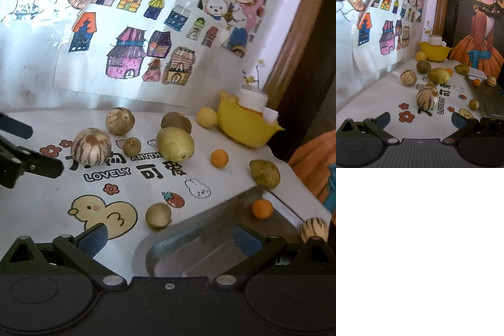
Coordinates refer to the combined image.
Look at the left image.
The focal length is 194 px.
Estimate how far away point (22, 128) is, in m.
0.187
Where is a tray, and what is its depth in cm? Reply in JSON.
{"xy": [193, 248], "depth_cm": 19.4}
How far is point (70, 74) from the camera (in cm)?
27.5
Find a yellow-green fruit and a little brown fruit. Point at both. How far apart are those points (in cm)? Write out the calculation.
Yellow-green fruit: pixel (175, 144), depth ≈ 28.2 cm
Little brown fruit: pixel (132, 146), depth ≈ 27.1 cm
Difference in the image plane ≈ 6.2 cm
Depth difference = 28.2 - 27.1 = 1.1 cm
Total distance = √(difference in the image plane² + depth difference²) = √(6.2² + 1.1²) = 6.3 cm
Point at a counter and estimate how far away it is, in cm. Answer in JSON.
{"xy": [25, 214], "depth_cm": 14.7}
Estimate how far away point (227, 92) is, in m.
0.565
